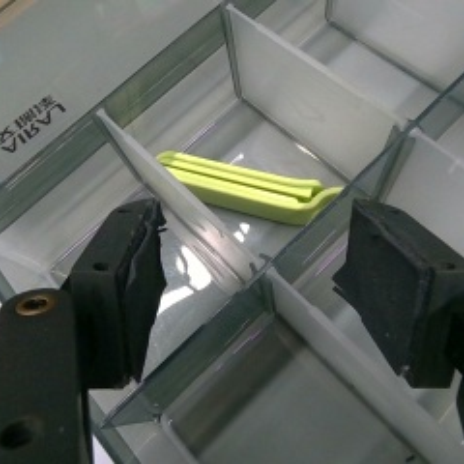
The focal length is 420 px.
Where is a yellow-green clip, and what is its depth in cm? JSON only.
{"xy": [281, 198], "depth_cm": 12.7}
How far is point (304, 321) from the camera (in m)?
0.101
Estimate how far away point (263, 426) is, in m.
0.118
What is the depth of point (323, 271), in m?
0.131
